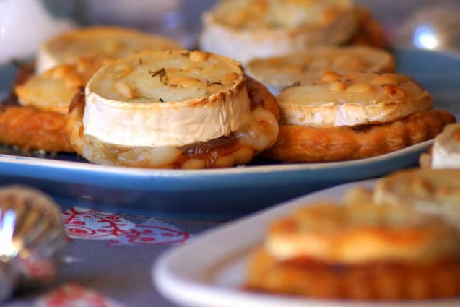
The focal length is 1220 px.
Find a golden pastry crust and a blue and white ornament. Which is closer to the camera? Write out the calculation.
Golden pastry crust: at (191, 152), depth ≈ 46.2 cm
Blue and white ornament: at (12, 11), depth ≈ 70.8 cm
Depths: 46.2 < 70.8
Closer to the camera: golden pastry crust
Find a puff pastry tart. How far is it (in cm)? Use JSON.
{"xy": [172, 112], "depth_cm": 45.6}
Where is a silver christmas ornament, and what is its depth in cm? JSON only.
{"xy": [11, 242], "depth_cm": 39.2}
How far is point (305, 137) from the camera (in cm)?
48.6
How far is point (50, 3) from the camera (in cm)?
71.9
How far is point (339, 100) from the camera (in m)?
0.487
